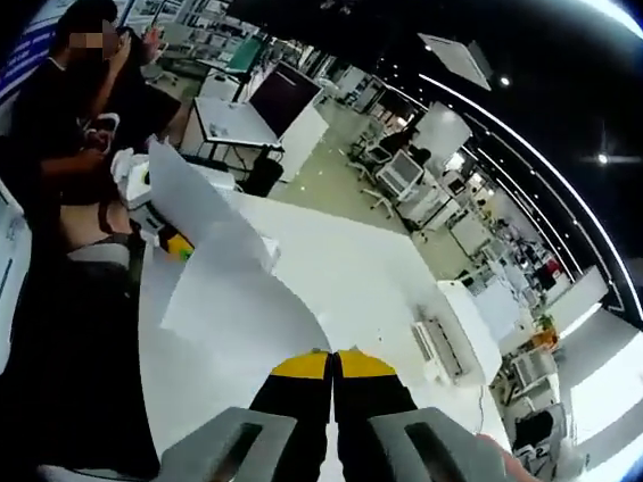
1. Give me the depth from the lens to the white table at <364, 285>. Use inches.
29.9
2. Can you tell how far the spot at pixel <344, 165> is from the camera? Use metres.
3.963
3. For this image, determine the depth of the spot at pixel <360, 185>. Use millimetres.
3694
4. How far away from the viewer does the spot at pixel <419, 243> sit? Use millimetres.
3306
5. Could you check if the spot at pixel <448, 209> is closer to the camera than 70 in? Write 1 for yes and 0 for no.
0
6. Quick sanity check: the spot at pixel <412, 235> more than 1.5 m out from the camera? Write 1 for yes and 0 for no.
1
